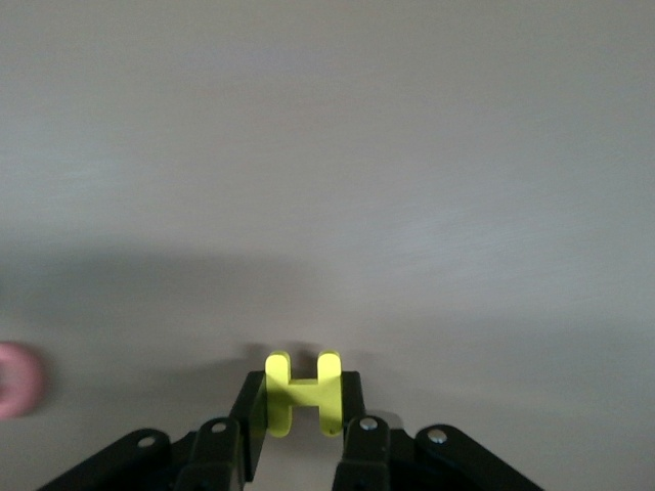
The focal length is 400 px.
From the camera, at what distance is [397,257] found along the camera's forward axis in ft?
0.610

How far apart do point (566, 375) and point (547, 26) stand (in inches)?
6.83

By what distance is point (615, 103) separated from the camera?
0.648 ft

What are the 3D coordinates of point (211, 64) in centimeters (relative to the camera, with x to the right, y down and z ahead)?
(-5.5, -8.4, 18.2)

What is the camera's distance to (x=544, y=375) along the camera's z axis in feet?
0.623

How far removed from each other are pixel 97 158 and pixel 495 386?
0.697 feet

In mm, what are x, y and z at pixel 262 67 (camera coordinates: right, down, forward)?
(-31, -84, 183)

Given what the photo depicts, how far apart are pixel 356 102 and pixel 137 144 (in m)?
0.102

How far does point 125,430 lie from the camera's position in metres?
0.174

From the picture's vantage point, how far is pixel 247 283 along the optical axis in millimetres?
180

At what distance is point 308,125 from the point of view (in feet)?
0.605

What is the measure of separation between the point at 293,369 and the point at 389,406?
4.8 centimetres

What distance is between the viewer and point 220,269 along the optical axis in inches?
7.06

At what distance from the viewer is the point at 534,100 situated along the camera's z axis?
0.194 m
